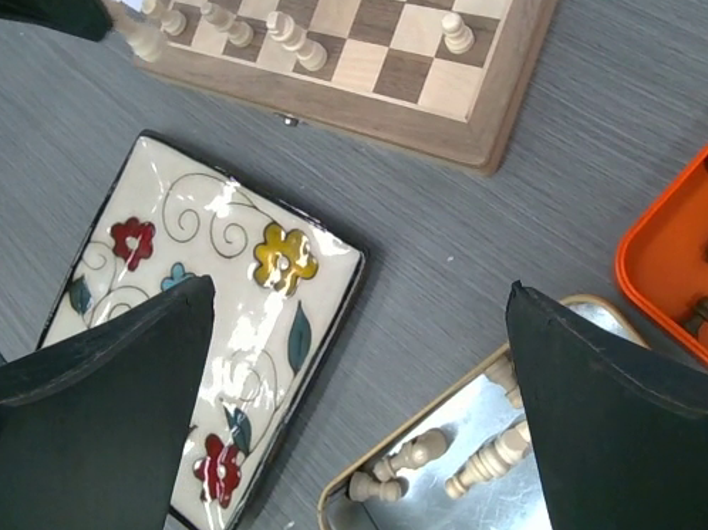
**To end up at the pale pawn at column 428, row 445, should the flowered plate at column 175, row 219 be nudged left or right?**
right

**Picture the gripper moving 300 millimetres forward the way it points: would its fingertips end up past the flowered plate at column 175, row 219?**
yes

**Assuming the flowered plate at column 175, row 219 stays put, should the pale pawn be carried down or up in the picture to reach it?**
up

